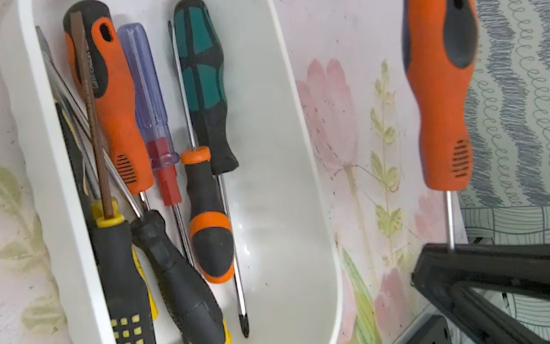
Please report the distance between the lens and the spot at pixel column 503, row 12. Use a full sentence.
The distance from the camera to the spot at pixel column 503, row 12 is 65.2 centimeters.
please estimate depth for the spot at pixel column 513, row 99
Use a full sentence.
From where the picture was taken, the spot at pixel column 513, row 99 is about 66.9 centimeters away.
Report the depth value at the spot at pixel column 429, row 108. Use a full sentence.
In this image, the depth of the spot at pixel column 429, row 108 is roughly 18.9 centimeters.
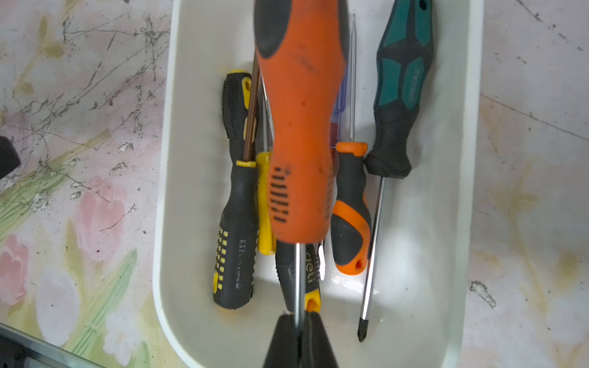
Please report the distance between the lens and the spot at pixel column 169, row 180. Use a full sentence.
The distance from the camera to the spot at pixel column 169, row 180 is 17.4 centimeters.
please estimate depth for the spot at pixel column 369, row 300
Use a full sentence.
From where the picture was taken, the spot at pixel column 369, row 300 is about 19.1 centimeters away.
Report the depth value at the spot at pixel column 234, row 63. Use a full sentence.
In this image, the depth of the spot at pixel column 234, row 63 is roughly 21.9 centimeters.
